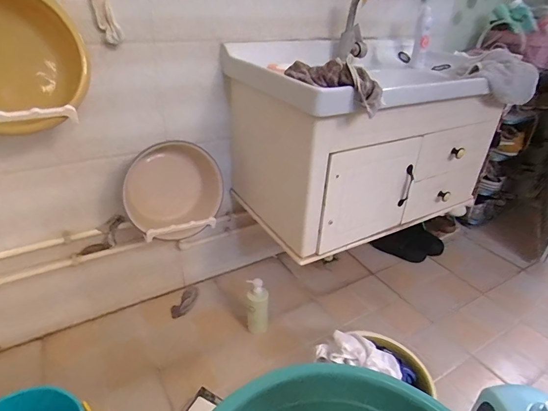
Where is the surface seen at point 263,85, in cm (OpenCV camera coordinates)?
(-2.6, -29.8, 88.3)

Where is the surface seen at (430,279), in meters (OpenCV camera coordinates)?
(0.670, 0.318, 1.515)

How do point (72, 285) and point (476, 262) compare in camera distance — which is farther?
point (476, 262)

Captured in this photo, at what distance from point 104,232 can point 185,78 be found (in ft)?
1.744

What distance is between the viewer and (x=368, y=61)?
1.293 m

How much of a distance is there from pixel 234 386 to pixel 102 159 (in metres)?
0.784

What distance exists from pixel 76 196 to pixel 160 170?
0.818 feet

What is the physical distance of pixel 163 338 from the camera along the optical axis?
117.3 cm

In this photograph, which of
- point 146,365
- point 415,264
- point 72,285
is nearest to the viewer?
point 146,365

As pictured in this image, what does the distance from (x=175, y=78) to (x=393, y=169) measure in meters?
0.686

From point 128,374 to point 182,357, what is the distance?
165mm

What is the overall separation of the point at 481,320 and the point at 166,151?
126.6 cm

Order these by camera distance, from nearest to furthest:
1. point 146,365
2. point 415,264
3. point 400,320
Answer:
point 146,365
point 400,320
point 415,264

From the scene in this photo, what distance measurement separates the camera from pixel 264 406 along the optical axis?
512 millimetres

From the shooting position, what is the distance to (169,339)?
1191 mm

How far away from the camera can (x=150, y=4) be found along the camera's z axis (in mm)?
875

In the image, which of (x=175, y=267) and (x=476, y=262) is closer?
(x=175, y=267)

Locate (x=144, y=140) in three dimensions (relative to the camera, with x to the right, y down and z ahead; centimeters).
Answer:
(-37.5, -18.9, 102.6)

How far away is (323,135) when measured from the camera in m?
0.802

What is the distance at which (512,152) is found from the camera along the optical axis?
68.60 inches

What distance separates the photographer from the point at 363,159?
3.087 ft

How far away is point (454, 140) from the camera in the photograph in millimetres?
1130

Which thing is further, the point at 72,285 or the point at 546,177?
the point at 546,177
